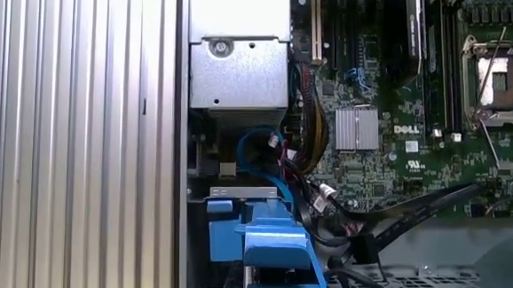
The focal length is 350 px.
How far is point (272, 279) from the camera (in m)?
0.113
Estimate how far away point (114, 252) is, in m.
0.380
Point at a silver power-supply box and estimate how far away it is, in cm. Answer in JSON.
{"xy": [240, 64], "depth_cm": 22.4}
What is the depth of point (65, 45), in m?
0.397
